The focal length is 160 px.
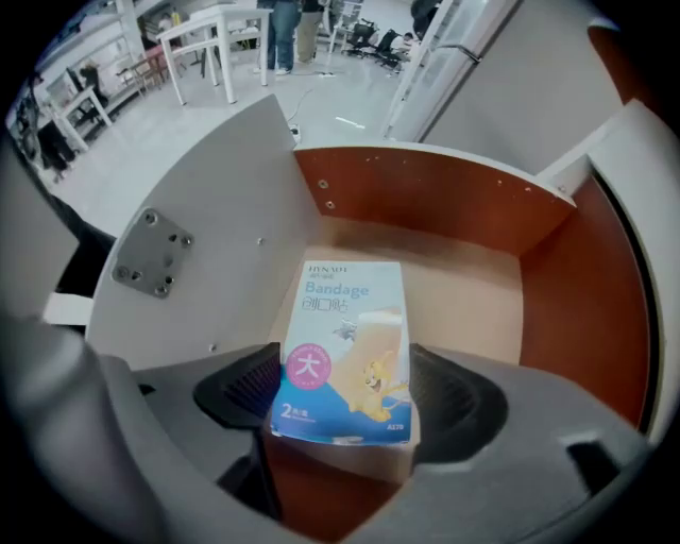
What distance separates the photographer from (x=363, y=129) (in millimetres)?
966

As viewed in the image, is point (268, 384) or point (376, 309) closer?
point (268, 384)

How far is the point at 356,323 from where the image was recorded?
0.298 ft

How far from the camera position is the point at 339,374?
0.253 feet

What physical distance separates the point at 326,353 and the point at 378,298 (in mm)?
45

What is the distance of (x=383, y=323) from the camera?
0.292ft

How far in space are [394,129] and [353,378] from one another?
1.023 meters

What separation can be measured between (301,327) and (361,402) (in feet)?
0.177

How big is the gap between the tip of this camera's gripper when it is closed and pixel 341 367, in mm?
29

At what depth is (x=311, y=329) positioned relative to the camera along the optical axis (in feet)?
0.298

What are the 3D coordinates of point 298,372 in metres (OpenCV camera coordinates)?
(-0.024, 0.059, 0.078)

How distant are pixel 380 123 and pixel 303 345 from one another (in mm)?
1598

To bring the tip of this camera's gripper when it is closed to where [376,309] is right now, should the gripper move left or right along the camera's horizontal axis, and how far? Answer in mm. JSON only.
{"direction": "right", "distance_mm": 28}

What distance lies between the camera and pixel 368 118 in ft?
3.397

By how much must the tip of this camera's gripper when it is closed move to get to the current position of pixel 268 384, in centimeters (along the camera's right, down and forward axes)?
(-3.1, 0.8, -4.0)

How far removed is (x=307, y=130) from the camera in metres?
0.842

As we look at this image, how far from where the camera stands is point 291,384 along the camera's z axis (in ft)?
0.248

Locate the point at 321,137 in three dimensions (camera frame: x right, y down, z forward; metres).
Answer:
(-0.129, -0.812, 0.845)

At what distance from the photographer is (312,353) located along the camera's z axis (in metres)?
0.082

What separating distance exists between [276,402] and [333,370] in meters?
0.038

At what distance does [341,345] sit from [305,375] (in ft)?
0.087

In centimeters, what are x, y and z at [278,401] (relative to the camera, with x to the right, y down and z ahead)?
(-3.5, 7.5, 7.0)
